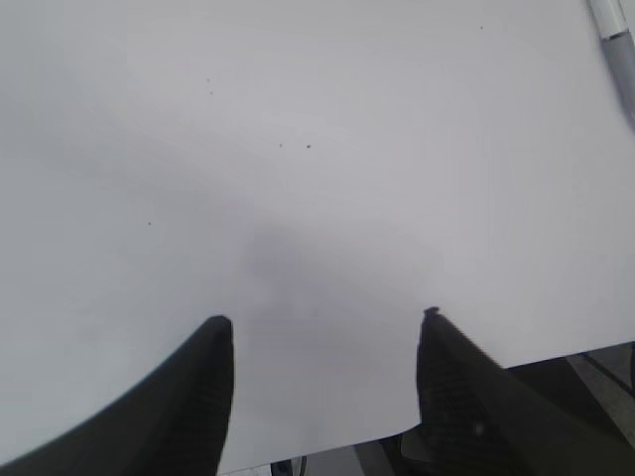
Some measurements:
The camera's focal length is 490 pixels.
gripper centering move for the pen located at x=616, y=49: 5 inches to the right, 3 inches up
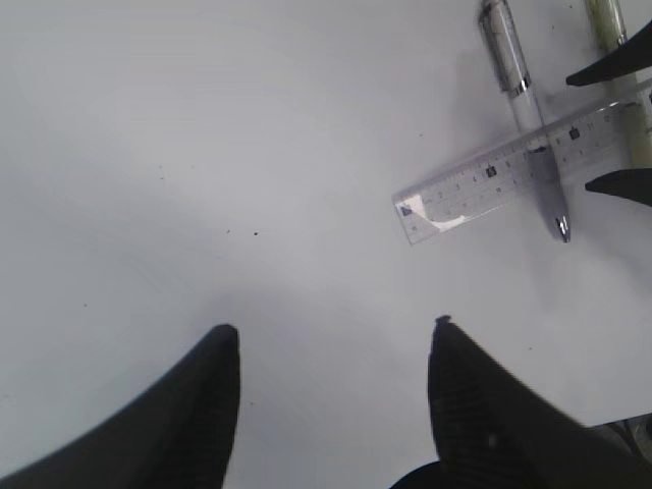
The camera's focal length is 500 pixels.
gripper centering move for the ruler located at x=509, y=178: 4 inches to the right, 0 inches up
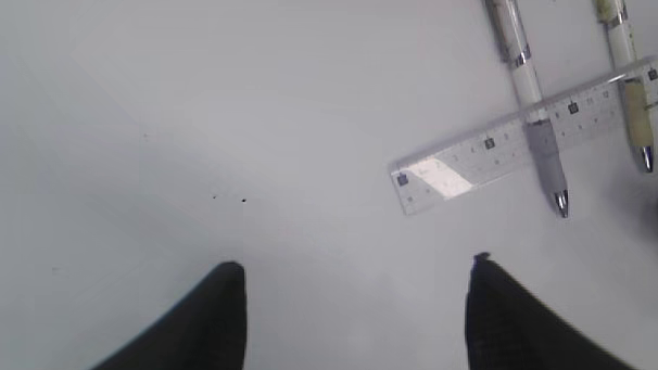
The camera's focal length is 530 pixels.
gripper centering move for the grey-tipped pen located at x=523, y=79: 3 inches to the right, 0 inches up
